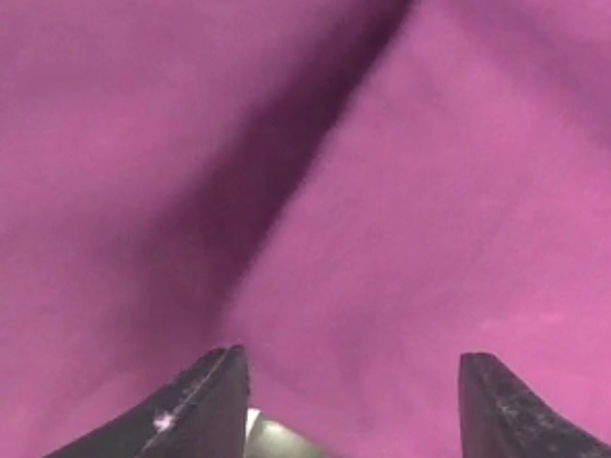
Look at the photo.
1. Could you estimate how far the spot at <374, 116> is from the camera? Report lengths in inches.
7.9 inches.
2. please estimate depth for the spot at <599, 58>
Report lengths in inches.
9.2 inches.
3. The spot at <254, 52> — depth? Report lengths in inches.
8.3 inches.
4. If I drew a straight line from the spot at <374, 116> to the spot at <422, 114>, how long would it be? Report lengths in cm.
1.2 centimeters.
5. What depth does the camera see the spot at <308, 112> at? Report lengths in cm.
22.1 centimeters.
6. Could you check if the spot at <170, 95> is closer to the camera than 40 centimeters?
Yes.
